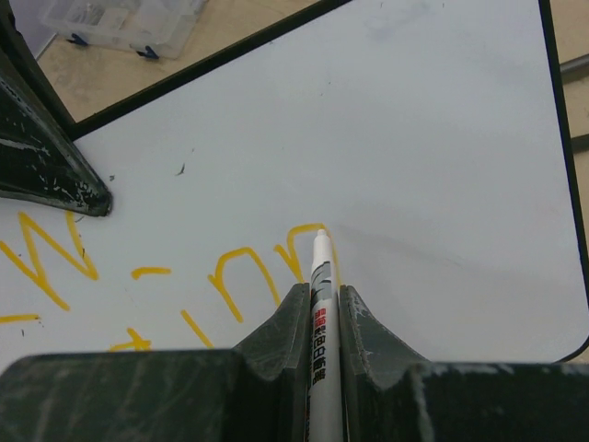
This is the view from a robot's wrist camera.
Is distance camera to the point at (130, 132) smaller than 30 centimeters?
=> yep
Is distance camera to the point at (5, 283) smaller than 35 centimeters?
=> yep
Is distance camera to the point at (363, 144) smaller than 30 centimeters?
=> yep
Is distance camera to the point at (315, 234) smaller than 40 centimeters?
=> yep
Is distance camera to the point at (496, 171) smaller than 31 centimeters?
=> yep
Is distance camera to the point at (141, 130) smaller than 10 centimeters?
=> nope
